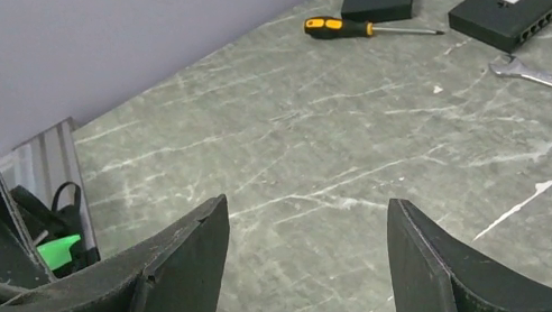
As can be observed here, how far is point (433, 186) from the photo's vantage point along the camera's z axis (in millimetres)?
479

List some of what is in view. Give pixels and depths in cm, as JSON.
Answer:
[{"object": "black box", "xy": [522, 0], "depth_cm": 57.9}, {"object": "orange-handled screwdriver", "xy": [353, 27], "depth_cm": 67.3}]

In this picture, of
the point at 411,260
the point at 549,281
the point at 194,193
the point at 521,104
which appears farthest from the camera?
the point at 194,193

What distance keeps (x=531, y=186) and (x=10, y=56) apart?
2.203ft

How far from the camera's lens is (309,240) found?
1.606 feet

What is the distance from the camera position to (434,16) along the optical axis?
25.85 inches

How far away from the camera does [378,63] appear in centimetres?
63.1

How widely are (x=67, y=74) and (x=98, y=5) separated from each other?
115mm

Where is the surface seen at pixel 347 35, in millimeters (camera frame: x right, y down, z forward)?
(102, -171, 683)

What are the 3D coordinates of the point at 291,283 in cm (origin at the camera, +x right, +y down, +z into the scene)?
(1.5, 12.1, 46.6)

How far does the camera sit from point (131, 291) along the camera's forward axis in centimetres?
8.3

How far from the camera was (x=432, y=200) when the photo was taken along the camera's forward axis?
46.9 centimetres

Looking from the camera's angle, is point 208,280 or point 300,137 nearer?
point 208,280

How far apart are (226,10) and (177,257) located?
2.367 feet

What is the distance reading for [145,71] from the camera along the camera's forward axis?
78.2cm

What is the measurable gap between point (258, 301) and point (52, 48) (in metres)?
0.478

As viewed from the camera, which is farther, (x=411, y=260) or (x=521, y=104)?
(x=521, y=104)

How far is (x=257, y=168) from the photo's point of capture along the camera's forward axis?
1.901 ft
